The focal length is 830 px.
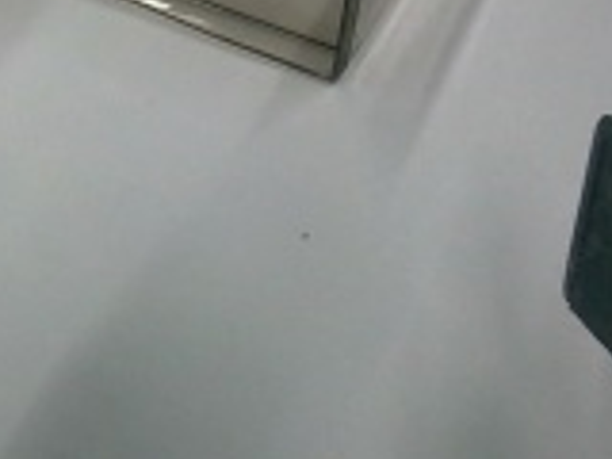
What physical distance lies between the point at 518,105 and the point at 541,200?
0.02 metres

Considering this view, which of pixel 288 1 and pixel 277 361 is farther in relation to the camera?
pixel 288 1

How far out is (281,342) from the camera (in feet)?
0.40

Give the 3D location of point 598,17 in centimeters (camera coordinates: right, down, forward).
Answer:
(5.4, -4.0, 16.4)

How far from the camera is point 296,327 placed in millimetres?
124

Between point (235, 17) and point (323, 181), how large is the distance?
4.1 cm

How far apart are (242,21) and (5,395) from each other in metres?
0.08

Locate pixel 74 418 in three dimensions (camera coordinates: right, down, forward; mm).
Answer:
(-32, 26, 113)

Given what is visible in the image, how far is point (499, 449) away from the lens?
11.6 centimetres

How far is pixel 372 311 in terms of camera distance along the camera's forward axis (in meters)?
0.13

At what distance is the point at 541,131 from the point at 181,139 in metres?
0.06

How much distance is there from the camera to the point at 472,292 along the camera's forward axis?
0.13 m

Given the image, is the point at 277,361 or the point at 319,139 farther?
the point at 319,139

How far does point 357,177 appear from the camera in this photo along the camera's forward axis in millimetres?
139

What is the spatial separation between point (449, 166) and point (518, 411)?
0.137 ft

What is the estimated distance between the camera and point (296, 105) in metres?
0.15

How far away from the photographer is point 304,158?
0.14 metres

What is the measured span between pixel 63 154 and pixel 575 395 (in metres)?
0.09

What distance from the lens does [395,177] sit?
0.459 feet

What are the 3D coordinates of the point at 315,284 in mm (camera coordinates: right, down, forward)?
(1, 8, 128)
